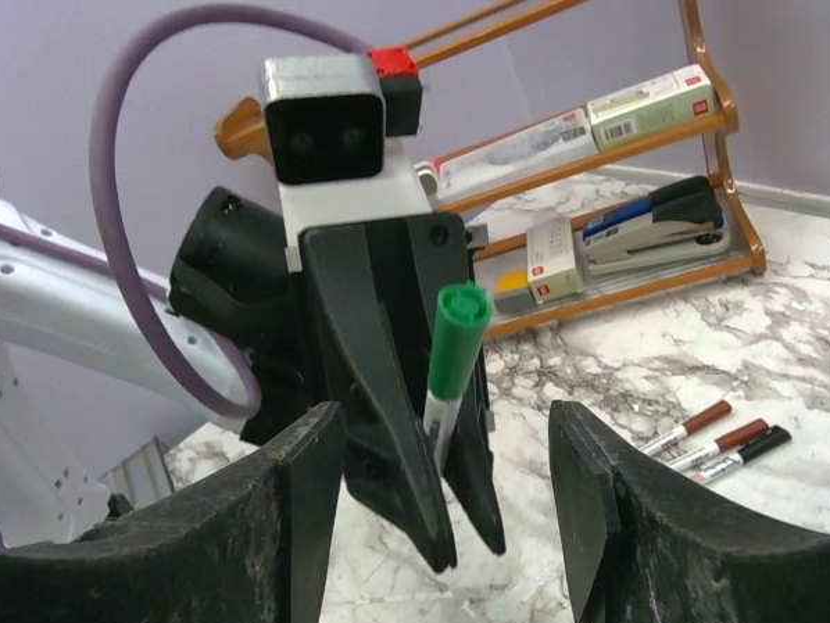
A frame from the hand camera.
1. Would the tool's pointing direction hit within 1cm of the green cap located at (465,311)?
No.
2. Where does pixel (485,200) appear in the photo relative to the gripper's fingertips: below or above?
Above.
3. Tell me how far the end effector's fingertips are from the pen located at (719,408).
About 40.2cm.
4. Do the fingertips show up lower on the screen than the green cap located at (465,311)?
Yes.
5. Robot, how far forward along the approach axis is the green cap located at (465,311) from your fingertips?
About 0.7cm.
